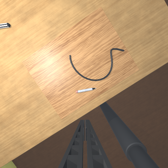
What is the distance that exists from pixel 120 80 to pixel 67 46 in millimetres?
256

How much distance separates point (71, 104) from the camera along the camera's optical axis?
0.372 metres

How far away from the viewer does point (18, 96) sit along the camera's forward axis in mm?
373

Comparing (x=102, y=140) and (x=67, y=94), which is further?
(x=102, y=140)

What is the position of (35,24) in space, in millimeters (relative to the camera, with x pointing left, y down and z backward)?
(196, -238, -352)

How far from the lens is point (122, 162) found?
119.3 cm

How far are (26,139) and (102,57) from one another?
1.587 feet

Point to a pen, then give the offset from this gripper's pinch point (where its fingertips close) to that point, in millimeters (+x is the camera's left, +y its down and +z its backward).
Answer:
(84, 90), offset (-3, -25, -252)

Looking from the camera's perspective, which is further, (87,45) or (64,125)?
(64,125)

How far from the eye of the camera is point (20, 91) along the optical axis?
0.372m

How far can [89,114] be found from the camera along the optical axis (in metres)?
1.149

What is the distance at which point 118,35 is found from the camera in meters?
0.353

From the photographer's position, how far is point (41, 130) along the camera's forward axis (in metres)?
0.383

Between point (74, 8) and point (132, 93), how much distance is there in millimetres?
1097

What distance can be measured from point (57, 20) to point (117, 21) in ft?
0.783

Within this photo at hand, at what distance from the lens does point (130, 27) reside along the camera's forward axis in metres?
0.350

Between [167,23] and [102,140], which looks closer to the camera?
[167,23]

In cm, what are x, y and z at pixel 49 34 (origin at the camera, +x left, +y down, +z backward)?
(13.8, -20.0, -35.4)
